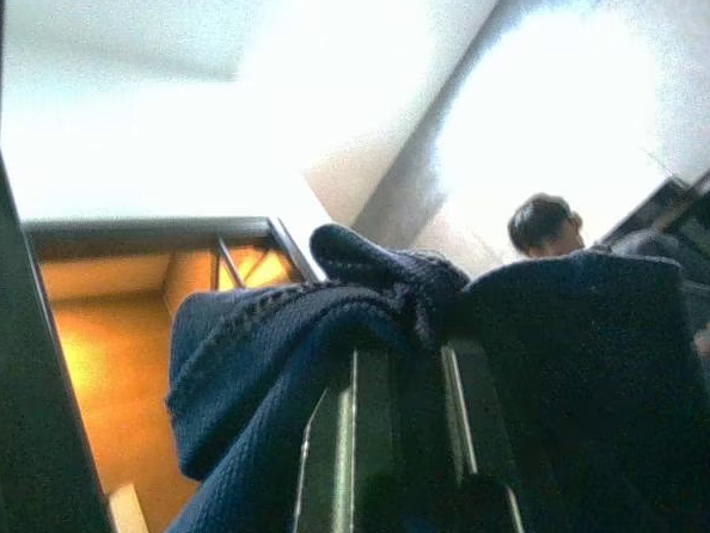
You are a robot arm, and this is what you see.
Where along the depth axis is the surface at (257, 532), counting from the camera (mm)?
83 millimetres or so.
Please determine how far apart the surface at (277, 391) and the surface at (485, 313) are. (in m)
I get 0.043 metres.
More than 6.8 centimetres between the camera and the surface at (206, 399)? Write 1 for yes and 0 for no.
1
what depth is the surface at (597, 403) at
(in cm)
It's roughly 9.3 centimetres from the lens.
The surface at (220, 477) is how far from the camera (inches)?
About 3.4 inches.
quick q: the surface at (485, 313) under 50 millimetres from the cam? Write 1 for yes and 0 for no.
0
